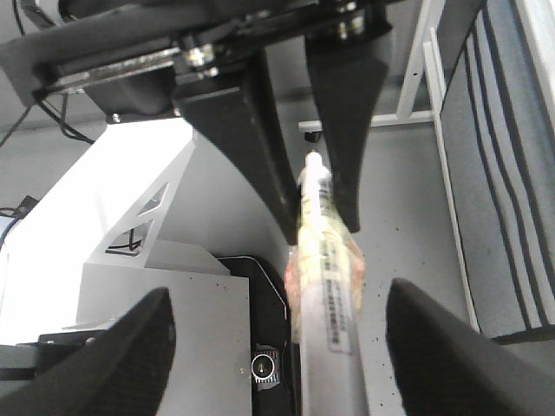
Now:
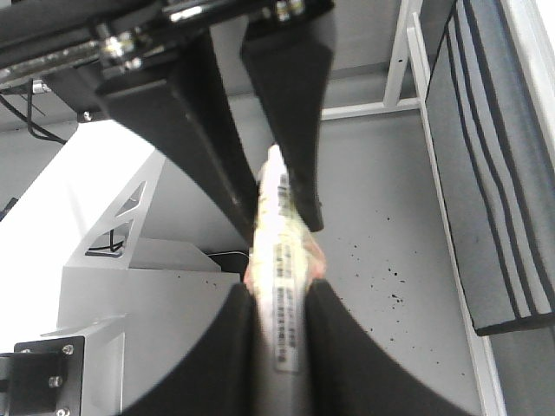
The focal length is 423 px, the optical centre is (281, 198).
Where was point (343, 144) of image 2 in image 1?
hidden
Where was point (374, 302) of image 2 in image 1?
[381, 312]
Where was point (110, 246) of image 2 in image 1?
[129, 245]
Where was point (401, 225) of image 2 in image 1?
[410, 236]
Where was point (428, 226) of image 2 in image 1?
[437, 238]
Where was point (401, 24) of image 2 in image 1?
[417, 39]
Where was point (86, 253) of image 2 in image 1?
[106, 251]
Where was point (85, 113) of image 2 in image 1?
[114, 114]
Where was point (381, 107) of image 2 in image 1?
[394, 119]
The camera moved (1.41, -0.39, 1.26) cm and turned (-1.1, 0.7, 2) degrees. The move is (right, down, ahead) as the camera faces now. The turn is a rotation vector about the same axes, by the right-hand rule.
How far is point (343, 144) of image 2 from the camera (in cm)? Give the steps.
Match in image 1: hidden, so can't triangulate
Estimated depth: about 124.1 cm
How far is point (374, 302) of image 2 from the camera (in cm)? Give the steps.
Match in image 1: (381, 312)
Lens distortion: small
Corrected for the turn = (381, 312) rotated by (1.1, -0.7, -2) degrees = (379, 300)
Disparity in x = 379 - 374 = 5 px, too small to triangulate
Estimated depth: about 106.6 cm
